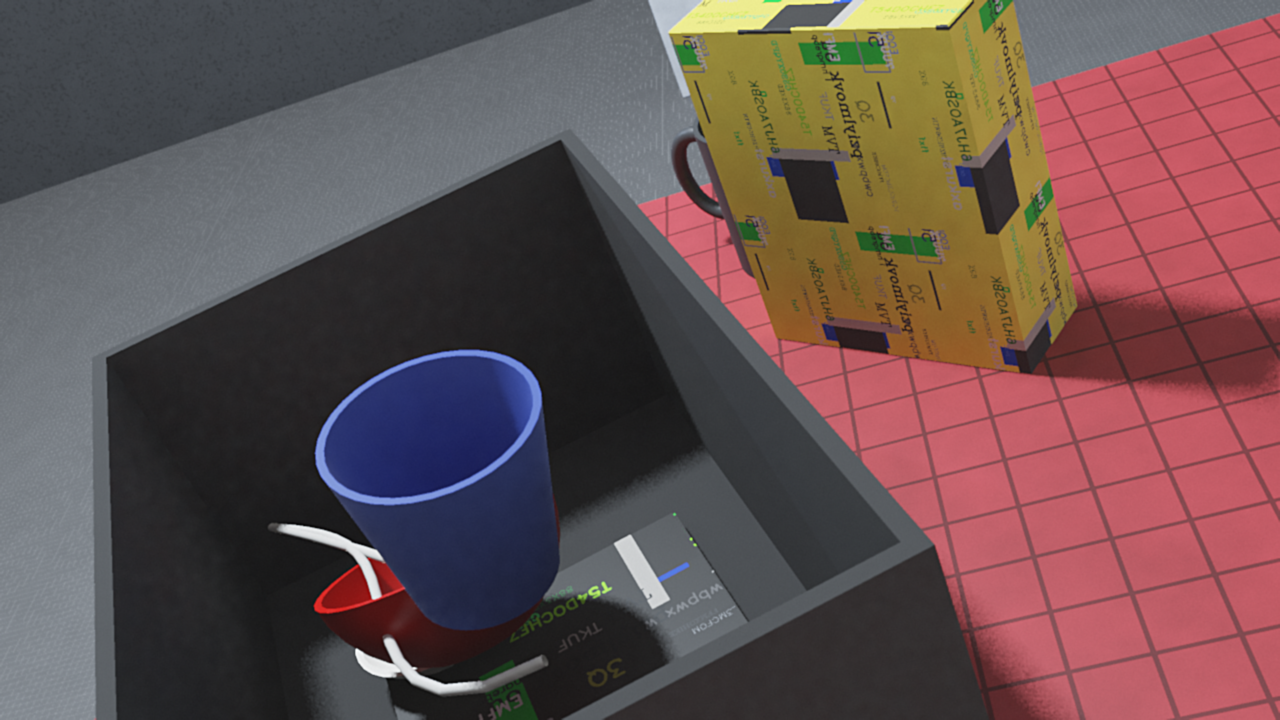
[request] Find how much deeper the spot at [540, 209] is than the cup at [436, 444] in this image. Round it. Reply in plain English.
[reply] About 17 centimeters further away.
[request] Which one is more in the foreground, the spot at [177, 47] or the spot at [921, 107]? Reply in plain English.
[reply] That's the spot at [921, 107].
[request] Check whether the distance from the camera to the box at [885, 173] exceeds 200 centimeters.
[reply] no
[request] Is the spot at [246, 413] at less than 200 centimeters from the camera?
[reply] yes
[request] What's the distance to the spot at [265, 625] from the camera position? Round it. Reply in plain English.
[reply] Approximately 76 centimeters.
